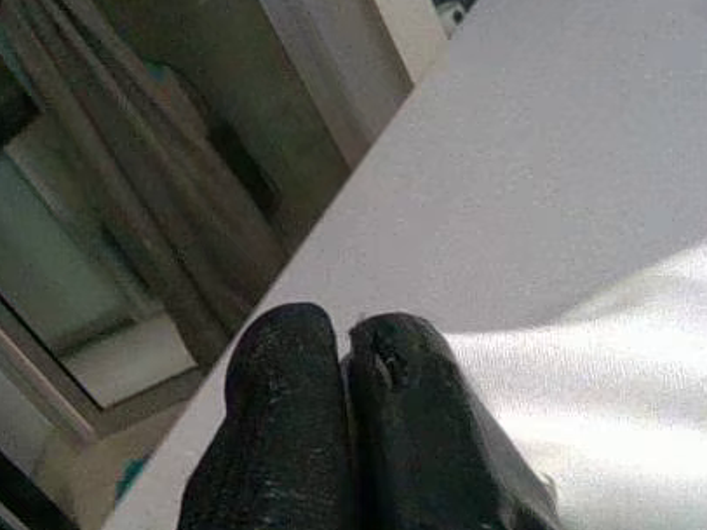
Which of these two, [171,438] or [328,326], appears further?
[171,438]

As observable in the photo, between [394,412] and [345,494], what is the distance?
0.43 inches

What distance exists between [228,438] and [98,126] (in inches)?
52.49

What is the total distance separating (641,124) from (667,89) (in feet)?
0.109

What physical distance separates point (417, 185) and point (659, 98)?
0.125 metres

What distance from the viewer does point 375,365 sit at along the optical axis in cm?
8.0

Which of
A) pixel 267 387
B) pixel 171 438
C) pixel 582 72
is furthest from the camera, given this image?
pixel 582 72

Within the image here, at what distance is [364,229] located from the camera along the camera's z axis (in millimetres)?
383

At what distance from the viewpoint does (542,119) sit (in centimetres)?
39.5

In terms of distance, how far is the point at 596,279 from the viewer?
0.253 m

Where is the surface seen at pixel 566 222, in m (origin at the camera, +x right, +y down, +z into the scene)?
(0.086, -0.017, 0.300)

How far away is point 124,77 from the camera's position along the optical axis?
126.2 cm

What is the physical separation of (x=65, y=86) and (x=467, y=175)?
3.549 feet

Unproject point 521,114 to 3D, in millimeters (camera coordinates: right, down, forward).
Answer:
(94, -85, 417)

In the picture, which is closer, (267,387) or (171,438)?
(267,387)

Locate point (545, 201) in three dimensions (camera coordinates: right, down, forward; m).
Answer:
(0.084, -0.028, 0.321)

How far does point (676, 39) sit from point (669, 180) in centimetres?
15.0

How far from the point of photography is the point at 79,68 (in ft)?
4.114

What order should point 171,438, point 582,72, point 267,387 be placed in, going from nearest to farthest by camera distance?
point 267,387, point 171,438, point 582,72

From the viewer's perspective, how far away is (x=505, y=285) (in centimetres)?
28.1

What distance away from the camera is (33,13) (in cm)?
126.4

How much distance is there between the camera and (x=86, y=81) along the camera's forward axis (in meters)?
1.258
